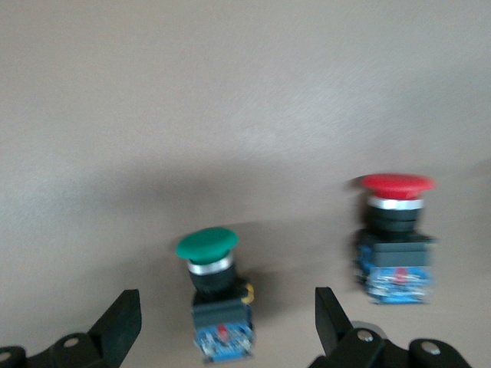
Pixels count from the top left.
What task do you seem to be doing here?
Reaching for a push button
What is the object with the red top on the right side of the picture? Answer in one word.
Button
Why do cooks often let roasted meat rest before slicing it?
Resting helps the meat keep more of its juices when it is cut.
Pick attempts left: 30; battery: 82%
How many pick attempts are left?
30 pick attempts
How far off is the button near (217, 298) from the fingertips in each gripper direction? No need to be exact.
left 1 centimeter, down 1 centimeter, forward 1 centimeter
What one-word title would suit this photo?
Buttons
